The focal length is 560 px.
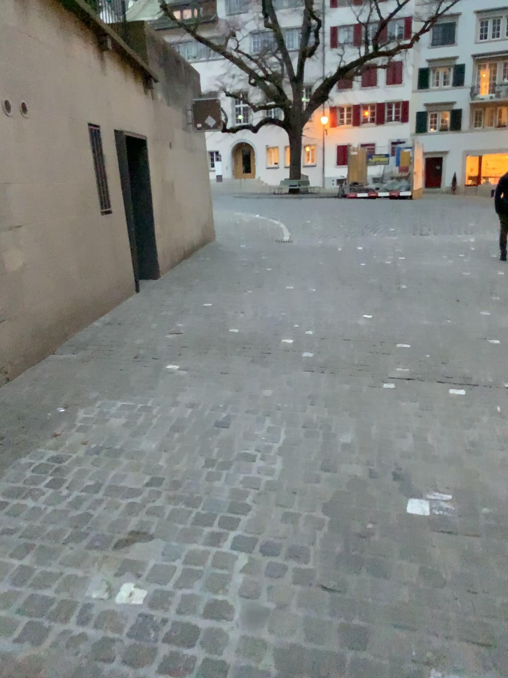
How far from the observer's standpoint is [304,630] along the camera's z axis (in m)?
1.71

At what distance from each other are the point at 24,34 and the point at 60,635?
14.3 ft

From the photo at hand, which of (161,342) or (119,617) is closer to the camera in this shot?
(119,617)

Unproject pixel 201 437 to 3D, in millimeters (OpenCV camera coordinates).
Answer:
(-278, 565, 2994)

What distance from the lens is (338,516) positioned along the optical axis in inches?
90.0

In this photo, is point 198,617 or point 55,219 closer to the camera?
point 198,617

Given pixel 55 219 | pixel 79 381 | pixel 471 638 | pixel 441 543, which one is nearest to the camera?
pixel 471 638

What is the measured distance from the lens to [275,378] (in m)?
3.86

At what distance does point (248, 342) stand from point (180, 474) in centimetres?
219

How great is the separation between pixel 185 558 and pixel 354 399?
1748 millimetres

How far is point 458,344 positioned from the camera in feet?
15.2

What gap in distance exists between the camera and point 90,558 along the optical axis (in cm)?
201

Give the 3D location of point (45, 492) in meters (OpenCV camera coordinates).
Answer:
(-0.91, 0.71, 2.45)

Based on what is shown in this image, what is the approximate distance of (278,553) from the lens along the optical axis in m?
2.06

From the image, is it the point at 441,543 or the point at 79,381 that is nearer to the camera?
the point at 441,543

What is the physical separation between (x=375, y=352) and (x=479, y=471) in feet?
6.07

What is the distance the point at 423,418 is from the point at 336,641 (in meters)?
1.76

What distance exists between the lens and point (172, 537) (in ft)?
7.01

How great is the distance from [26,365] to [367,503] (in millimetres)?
2779

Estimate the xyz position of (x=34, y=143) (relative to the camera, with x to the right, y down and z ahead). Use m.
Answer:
(-1.72, -1.48, 4.39)

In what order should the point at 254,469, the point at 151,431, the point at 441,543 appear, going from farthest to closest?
1. the point at 151,431
2. the point at 254,469
3. the point at 441,543

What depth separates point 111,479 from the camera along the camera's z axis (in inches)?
101

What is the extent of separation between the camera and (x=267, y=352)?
4.43m
